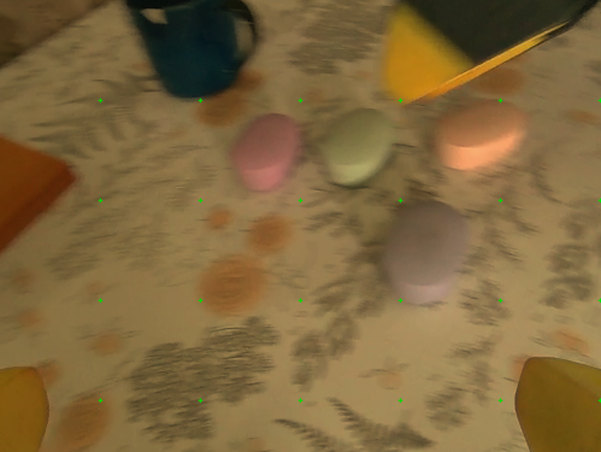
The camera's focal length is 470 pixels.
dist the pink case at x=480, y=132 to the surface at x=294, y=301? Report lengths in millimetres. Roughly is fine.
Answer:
158 mm
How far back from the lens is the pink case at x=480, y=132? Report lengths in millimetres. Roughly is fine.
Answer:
301 mm
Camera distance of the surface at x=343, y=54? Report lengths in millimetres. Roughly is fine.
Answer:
418 mm
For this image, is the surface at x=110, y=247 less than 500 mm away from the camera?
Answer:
yes
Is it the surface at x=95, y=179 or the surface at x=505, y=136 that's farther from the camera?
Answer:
the surface at x=95, y=179
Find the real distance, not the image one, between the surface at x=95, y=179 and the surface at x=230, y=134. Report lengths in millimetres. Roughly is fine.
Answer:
110 mm
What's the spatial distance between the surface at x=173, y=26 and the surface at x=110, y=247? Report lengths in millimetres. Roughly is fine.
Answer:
169 mm
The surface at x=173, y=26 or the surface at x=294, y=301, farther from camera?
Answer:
the surface at x=173, y=26
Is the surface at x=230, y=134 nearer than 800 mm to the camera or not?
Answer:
yes
